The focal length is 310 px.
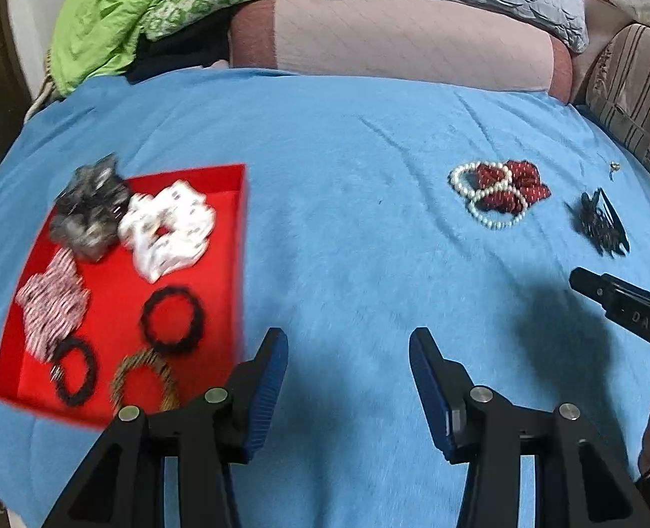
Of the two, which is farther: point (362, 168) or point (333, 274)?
point (362, 168)

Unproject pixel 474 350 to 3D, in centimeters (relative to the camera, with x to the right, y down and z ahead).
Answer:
(11.0, 6.5, 20.4)

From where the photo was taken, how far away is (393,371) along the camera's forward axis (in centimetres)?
19.7

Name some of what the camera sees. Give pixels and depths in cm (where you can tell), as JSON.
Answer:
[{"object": "shallow red tray", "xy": [224, 241], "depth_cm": 25.5}, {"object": "blue cloth", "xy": [352, 241], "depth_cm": 26.3}, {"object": "red scrunchie", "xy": [517, 184], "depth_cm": 29.1}, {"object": "brownish beaded ring", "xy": [144, 384]}, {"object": "puffy white scrunchie", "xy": [169, 232], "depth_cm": 24.3}, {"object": "crinkled grey scrunchie", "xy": [87, 209], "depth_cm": 22.7}]

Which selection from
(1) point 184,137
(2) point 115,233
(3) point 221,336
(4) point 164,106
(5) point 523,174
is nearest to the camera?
(3) point 221,336

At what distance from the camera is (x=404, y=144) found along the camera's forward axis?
0.353 m

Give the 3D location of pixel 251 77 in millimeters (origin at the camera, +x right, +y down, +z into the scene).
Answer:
(-141, -337, 478)

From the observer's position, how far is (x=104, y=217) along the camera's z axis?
23.1 centimetres

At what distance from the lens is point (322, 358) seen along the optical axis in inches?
7.98

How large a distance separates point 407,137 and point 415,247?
0.182m

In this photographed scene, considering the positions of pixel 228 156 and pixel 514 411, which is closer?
pixel 514 411

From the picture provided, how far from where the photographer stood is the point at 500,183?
0.287 metres

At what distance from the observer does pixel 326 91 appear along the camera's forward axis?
1.445ft

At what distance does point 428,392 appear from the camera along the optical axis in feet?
0.282

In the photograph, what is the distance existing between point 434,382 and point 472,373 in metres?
0.141

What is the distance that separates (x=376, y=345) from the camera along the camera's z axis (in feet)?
0.686

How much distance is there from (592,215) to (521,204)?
108 mm

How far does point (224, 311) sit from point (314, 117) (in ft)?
0.967
